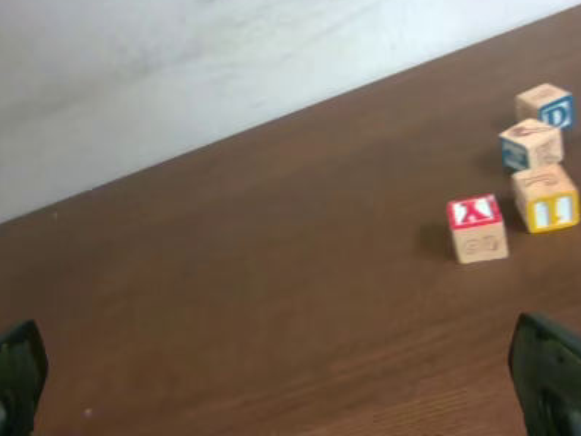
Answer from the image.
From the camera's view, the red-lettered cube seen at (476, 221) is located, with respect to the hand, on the right.
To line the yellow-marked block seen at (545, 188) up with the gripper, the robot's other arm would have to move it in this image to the left.
